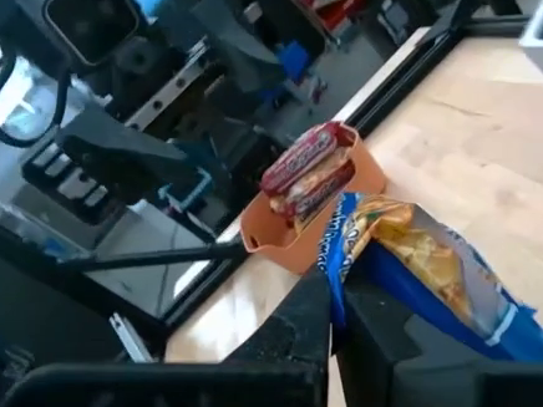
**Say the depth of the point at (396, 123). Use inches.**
23.8

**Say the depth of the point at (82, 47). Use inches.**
9.1

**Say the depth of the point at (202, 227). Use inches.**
117.5

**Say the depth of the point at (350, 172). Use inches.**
19.5

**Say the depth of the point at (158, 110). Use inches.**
9.5

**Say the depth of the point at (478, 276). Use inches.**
3.9

